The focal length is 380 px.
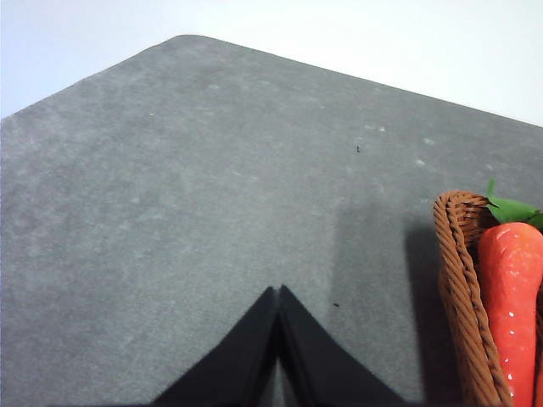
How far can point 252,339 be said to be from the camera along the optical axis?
9.1cm

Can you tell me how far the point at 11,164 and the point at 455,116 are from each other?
0.624 m

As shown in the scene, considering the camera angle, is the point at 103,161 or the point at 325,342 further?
the point at 103,161

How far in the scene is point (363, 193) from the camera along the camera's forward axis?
0.404 metres

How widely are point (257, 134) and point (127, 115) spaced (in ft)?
0.484

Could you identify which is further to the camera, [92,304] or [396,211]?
[396,211]

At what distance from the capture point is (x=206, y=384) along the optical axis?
0.073 meters

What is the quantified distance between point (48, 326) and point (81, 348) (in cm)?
2.5

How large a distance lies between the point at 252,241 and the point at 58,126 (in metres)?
0.241

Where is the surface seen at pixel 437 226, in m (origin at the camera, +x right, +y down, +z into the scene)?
(0.109, 0.017, 0.271)

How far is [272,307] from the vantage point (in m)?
0.110

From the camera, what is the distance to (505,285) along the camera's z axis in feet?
0.811

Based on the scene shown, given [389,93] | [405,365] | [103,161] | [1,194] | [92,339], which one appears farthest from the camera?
[389,93]

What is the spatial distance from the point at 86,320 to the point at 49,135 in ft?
0.747

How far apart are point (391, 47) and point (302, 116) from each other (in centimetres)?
27.8

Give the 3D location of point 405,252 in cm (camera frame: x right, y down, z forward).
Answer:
(10.9, 4.4, 34.2)

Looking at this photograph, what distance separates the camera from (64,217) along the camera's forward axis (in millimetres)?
293

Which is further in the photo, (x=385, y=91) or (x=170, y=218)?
(x=385, y=91)

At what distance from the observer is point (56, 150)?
0.359m

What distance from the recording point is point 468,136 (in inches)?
23.31

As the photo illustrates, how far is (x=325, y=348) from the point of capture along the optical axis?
0.285 ft

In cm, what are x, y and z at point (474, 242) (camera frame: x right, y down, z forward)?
(15.0, 3.1, 30.1)

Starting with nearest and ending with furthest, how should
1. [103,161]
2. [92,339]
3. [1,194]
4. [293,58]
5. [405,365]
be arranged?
1. [92,339]
2. [405,365]
3. [1,194]
4. [103,161]
5. [293,58]
